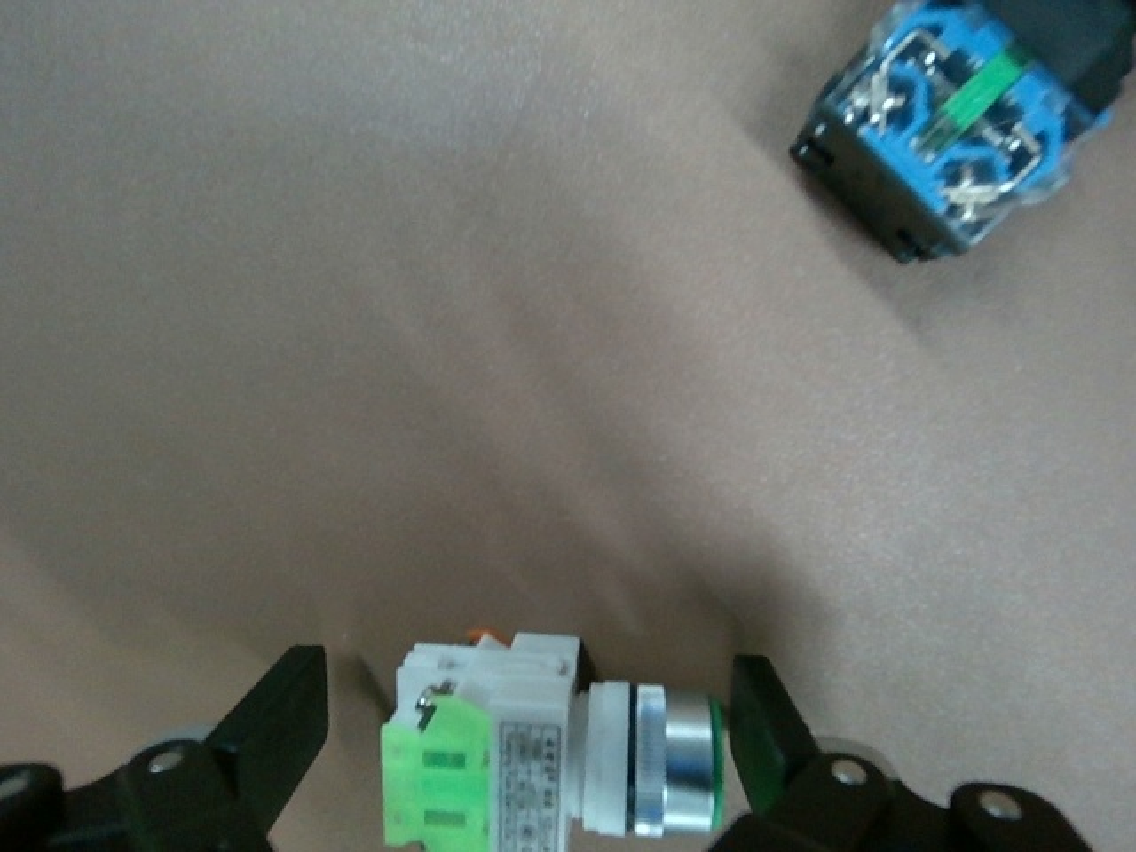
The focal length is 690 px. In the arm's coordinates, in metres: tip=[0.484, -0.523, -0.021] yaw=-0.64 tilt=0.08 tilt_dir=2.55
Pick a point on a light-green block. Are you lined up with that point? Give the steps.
Light-green block: pixel (439, 778)
Going straight down, the gripper lands at: (530, 693)
Offset right in the picture ≈ -0.010 m
Offset up in the picture ≈ 0.005 m, ignoring height (the point only appears below the landing spot because of the viewpoint)
Picture right, in the arm's axes = (cos(yaw), sin(yaw)) = (cos(-0.64), sin(-0.64)) = (0.802, -0.597)
Picture up, in the arm's axes = (-sin(yaw), cos(yaw)) = (0.597, 0.802)
Move = offset right × picture right + offset up × picture up = -0.010 × (0.802, -0.597) + 0.005 × (0.597, 0.802) = (-0.005, 0.010) m
Goal = tip + move = (0.484, -0.523) + (-0.005, 0.010) = (0.479, -0.513) m
Distance to move = √((-0.005)² + 0.010²) = 0.011 m
Lined up (within 0.02 m)? 0.011 < 0.02, so yes
